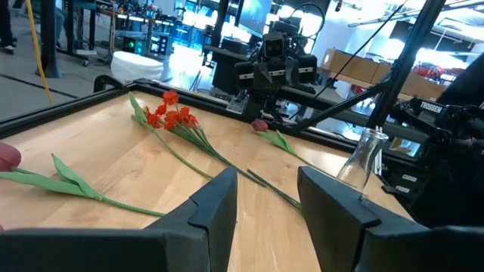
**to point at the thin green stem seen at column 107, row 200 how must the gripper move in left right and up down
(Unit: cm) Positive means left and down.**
(+18.5, +12.5)

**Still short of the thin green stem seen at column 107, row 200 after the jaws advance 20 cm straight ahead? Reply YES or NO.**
NO.

